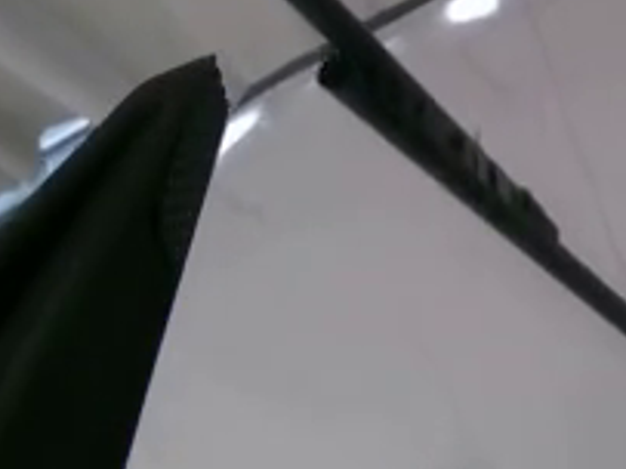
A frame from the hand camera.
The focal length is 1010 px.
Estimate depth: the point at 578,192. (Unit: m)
1.30 m
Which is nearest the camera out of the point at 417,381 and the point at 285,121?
the point at 417,381
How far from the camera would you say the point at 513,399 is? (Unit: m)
1.24 m
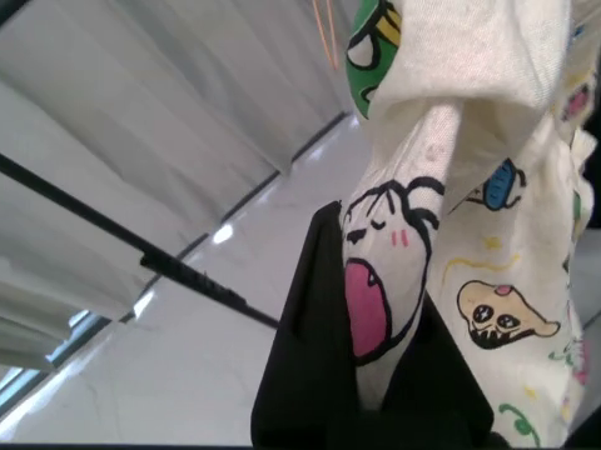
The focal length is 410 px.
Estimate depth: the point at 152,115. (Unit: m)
1.38 m
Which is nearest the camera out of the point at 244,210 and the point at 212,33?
the point at 212,33
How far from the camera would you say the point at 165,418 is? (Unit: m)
1.44 m
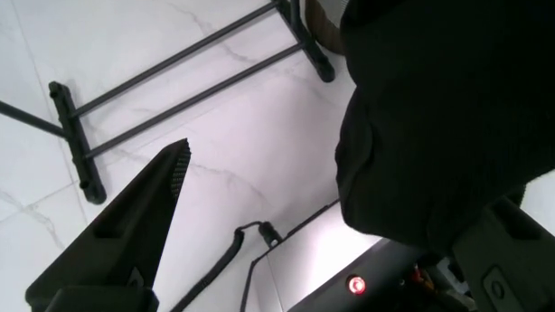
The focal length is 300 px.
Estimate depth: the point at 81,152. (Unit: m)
0.79 m
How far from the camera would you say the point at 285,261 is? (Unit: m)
0.47 m
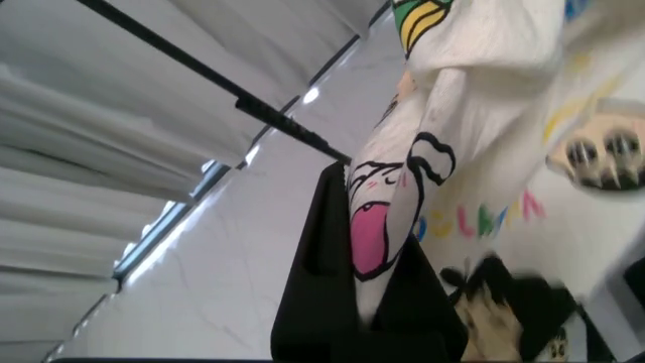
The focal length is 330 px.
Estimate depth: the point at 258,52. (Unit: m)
1.45 m
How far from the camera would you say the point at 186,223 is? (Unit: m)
2.04 m
